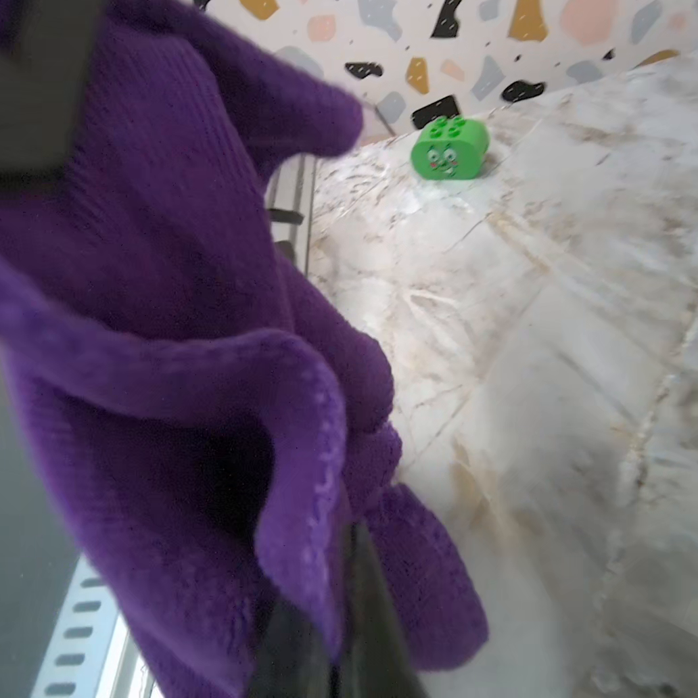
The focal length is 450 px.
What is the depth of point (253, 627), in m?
0.08
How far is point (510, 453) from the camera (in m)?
0.24
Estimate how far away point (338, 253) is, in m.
0.39
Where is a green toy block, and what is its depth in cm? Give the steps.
Location: (450, 149)
Opposite edges: (411, 149), (488, 147)
Size in pixels = sqrt((488 - 411)**2 + (149 - 147)**2) = 77 px
Real size ~ 6.4 cm
Distance = focal length * real size / size in pixels = 450 * 6.4 / 77 = 37.4 cm
